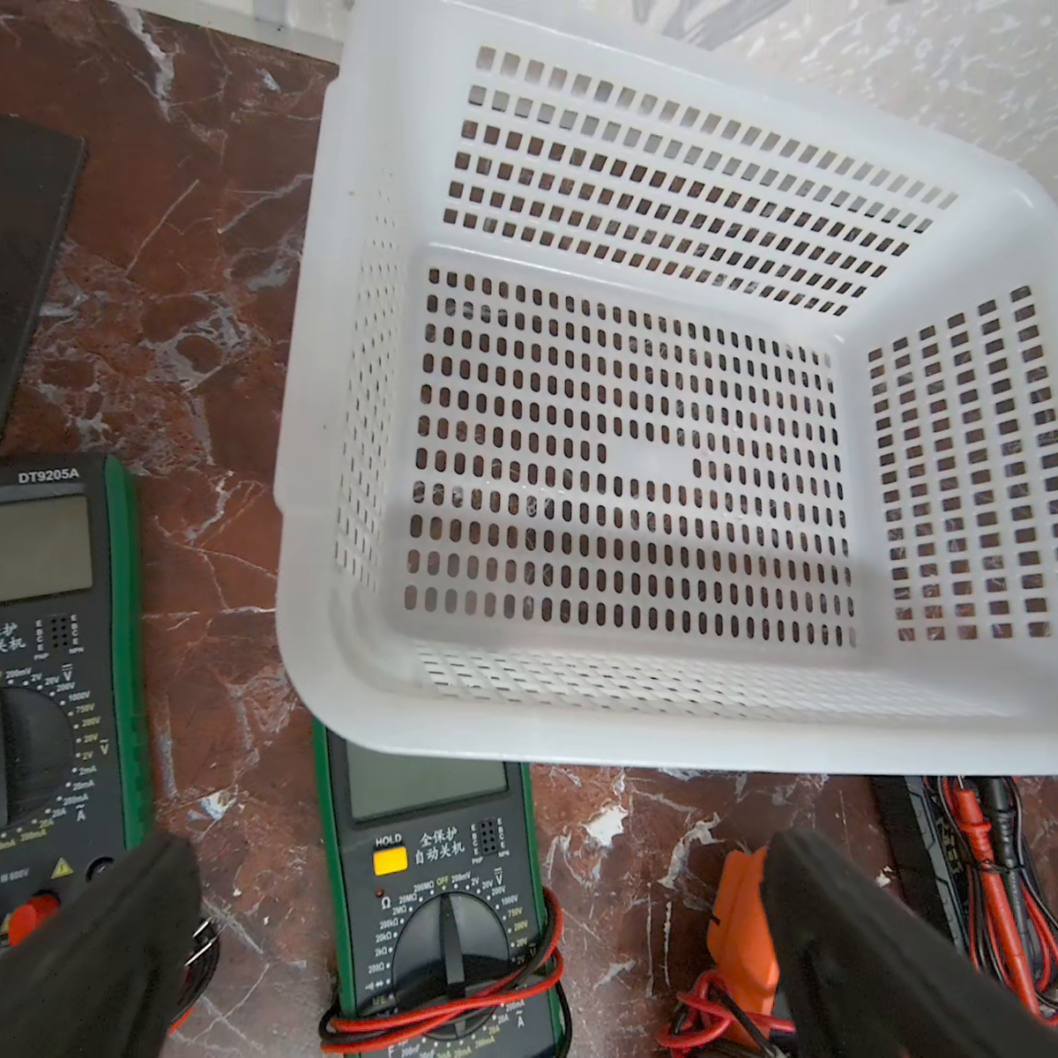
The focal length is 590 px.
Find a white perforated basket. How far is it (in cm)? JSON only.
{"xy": [708, 501], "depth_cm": 32.1}
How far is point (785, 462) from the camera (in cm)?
34.4
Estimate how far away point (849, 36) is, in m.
0.346
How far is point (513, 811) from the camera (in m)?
0.240
